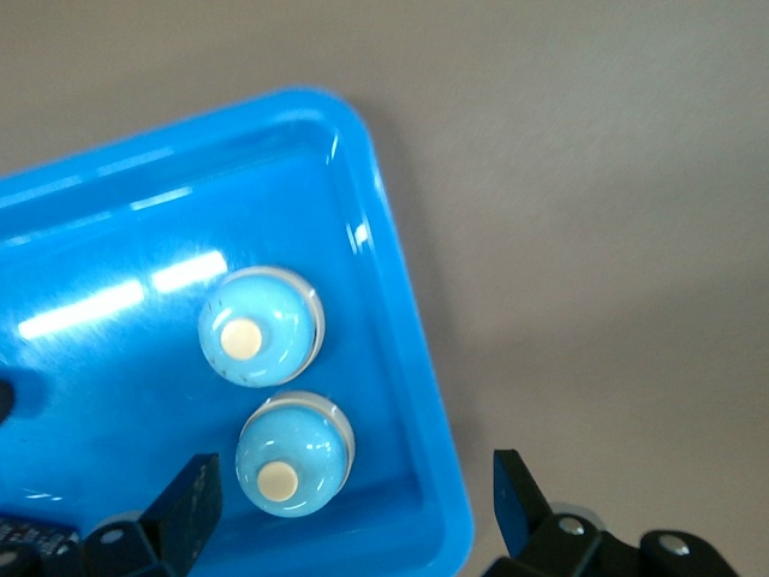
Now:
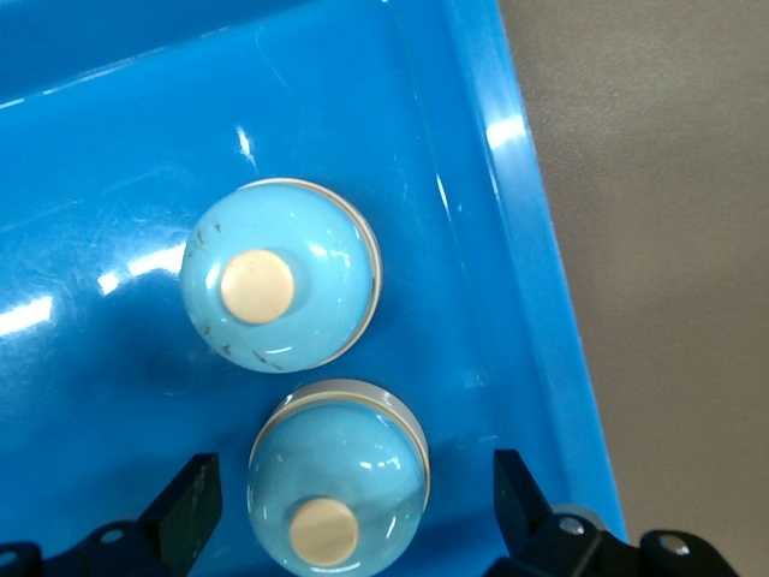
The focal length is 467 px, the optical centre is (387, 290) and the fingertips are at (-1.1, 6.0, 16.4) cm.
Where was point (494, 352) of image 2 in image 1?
[390, 374]
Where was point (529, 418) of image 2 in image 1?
[406, 417]
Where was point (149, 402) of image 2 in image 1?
[177, 403]
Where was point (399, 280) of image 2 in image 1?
[336, 328]
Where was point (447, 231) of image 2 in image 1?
[362, 299]
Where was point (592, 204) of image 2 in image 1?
[457, 281]
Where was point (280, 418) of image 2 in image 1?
[257, 415]
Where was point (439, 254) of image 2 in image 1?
[359, 312]
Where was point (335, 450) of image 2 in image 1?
[288, 435]
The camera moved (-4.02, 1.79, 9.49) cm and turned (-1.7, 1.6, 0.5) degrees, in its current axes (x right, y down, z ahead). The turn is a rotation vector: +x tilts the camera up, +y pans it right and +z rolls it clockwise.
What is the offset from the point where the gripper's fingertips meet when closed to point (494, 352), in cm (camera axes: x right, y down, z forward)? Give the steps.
Same point in image 1: (390, 374)
Lens distortion: small
Without the rotation = (390, 374) rotated by (1.7, -1.6, -0.5) degrees = (378, 360)
Shift in x = 378 − 494 = -116 px
Pixels from centre = 378 − 387 = -9 px
Depth = (focal length × move right − pixels from centre × move ahead) / shift = (467 × (-4.02) − (-9) × 9.49) / (-116) = (-1877.34 − (-85.41)) / (-116) = -1791.93 / (-116) = 15.4 cm
Right of the camera = (x − centre x) × depth / focal length = (494 − 387) × 15.4 / 467 = 3.5 cm
Down from the camera = (y − centre y) × depth / focal length = (352 − 290) × 15.4 / 467 = 2.0 cm
Offset = (right, down, depth) − fingertips = (3.5, 2.0, 15.4) − (-1.1, 6.0, 16.4) = (4.6, -4.0, -1.0) cm
Between the fingers? no
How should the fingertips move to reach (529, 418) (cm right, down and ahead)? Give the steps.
Same point in image 1: (406, 417)
Lens distortion: small
Without the rotation = (406, 417) rotated by (1.7, -1.6, -0.5) degrees = (394, 402)
Shift in x = 394 − 529 = -135 px
Pixels from centre = 394 − 387 = 7 px
Depth = (focal length × move right − pixels from centre × move ahead) / shift = (467 × (-4.02) − 7 × 9.49) / (-135) = (-1877.34 − 66.43) / (-135) = -1943.77 / (-135) = 14.4 cm
Right of the camera = (x − centre x) × depth / focal length = (529 − 387) × 14.4 / 467 = 4.4 cm
Down from the camera = (y − centre y) × depth / focal length = (418 − 290) × 14.4 / 467 = 3.9 cm
Offset = (right, down, depth) − fingertips = (4.4, 3.9, 14.4) − (-1.1, 6.0, 16.4) = (5.5, -2.1, -2.0) cm
Between the fingers? no
